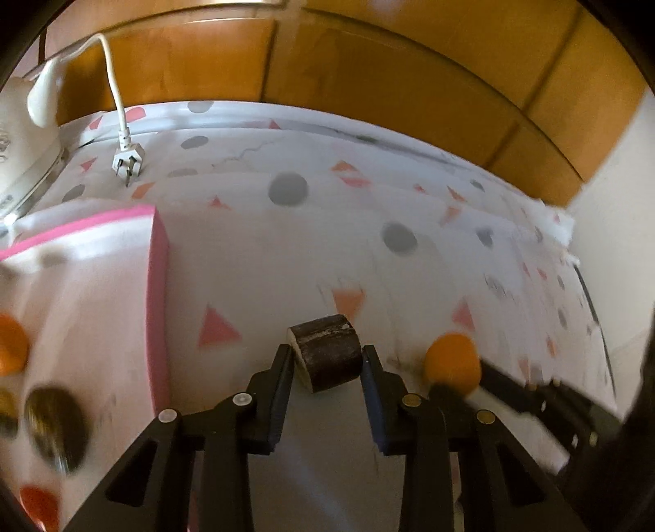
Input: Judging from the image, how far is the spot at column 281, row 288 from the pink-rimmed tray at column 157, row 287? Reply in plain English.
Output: Around 7.4 cm.
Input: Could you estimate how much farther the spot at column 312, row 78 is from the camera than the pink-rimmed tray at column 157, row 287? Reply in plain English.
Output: Just about 12.1 cm.
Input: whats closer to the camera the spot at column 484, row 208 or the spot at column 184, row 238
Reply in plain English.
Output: Should be the spot at column 184, row 238.
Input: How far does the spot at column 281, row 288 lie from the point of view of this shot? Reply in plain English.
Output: Close to 15.1 cm.
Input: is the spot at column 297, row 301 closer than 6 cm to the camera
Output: no
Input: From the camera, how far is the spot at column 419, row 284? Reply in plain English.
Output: 18.7 cm, roughly.
